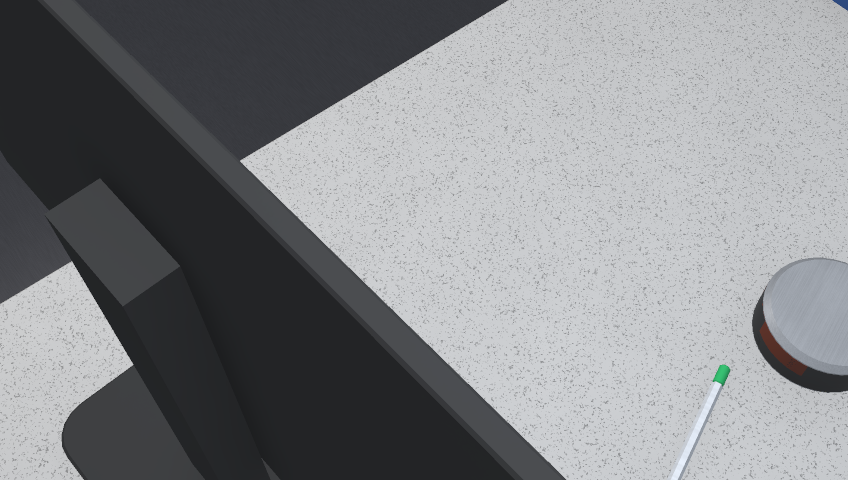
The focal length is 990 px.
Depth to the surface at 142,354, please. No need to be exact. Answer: It's roughly 41 cm from the lens.
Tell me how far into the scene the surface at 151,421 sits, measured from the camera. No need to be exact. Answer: 62 cm.
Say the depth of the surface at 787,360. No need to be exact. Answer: Depth: 62 cm.
